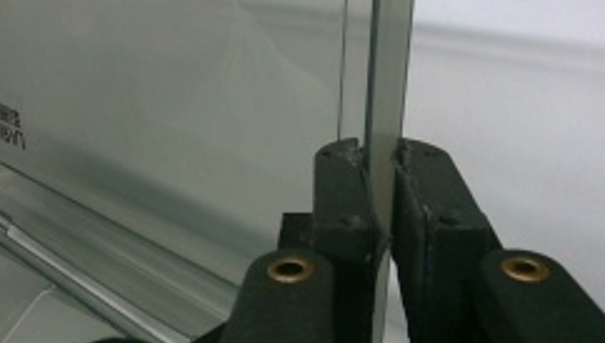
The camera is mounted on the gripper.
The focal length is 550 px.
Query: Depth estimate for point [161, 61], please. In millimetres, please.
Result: I'd estimate 148 millimetres.
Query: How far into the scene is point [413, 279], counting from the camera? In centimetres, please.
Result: Roughly 8.1 centimetres from the viewpoint.
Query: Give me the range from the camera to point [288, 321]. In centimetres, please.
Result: The camera is 6.1 centimetres from point [288, 321].
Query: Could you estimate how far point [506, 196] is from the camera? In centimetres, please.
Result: 17.1 centimetres, roughly.
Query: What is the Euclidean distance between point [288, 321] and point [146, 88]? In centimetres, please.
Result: ~11.2 centimetres
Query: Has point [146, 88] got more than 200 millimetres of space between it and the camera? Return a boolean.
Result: False
